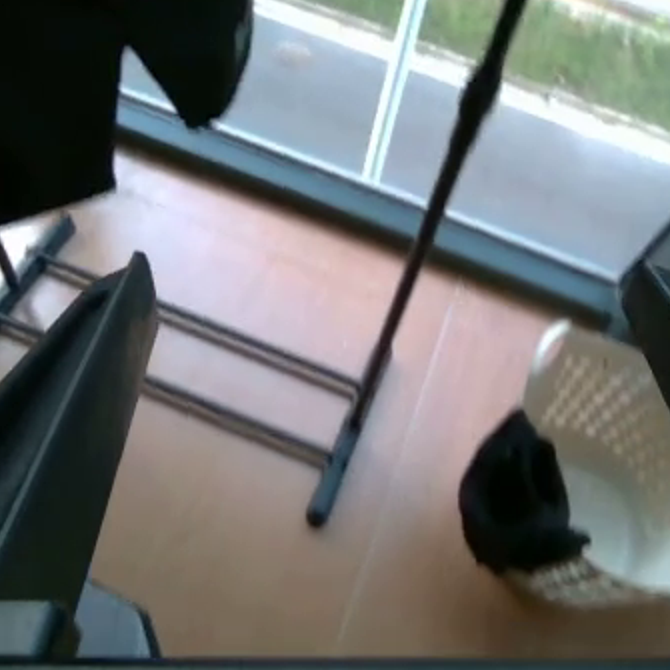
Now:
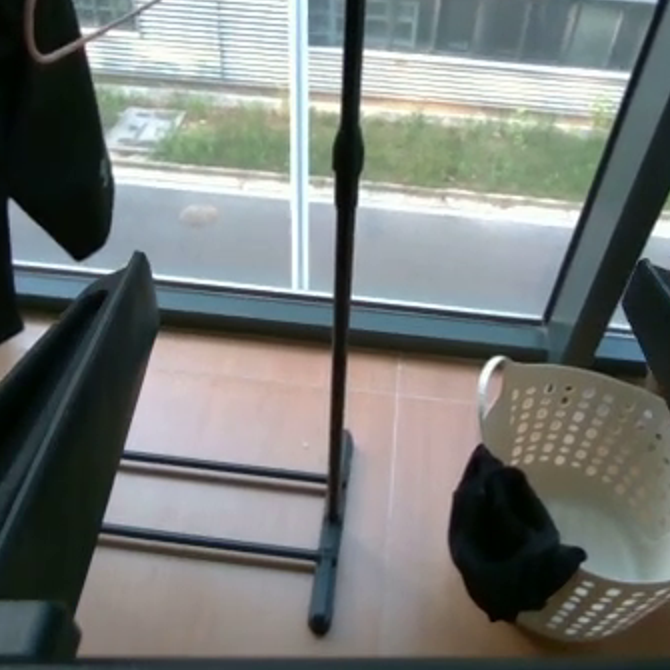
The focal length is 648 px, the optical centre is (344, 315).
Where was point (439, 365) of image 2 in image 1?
[498, 298]
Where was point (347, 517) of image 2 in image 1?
[367, 425]
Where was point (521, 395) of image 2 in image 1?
[573, 361]
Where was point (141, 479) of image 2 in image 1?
[181, 335]
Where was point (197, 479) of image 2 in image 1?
[233, 349]
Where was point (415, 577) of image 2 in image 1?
[418, 497]
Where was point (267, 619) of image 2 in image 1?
[269, 499]
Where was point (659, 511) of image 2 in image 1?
out of view
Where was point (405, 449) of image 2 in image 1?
[440, 374]
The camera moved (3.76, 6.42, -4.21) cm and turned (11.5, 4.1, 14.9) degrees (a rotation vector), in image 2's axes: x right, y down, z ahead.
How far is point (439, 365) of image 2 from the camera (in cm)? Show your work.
In image 1: (498, 298)
Lens distortion: small
With the camera's turn undone = (498, 298) rotated by (-11.5, -4.1, -14.9) degrees = (459, 394)
Shift in y = 394 - 365 = 29 px
Pixels from centre = 394 - 315 = 79 px
Depth = (focal length × move down - pixels from centre × move ahead) / shift = (648 × 6.42 - 79 × (-4.21)) / 29 = (4160.16 - (-332.59)) / 29 = 4492.75 / 29 = 154.9 cm
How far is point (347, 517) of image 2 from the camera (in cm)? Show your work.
In image 1: (367, 425)
Lens distortion: small
With the camera's turn undone = (367, 425) rotated by (-11.5, -4.1, -14.9) degrees = (367, 559)
Shift in y = 559 - 517 = 42 px
Pixels from centre = 559 - 315 = 244 px
Depth = (focal length × move down - pixels from centre × move ahead) / shift = (648 × 6.42 - 244 × (-4.21)) / 42 = (4160.16 - (-1027.24)) / 42 = 5187.4 / 42 = 123.5 cm
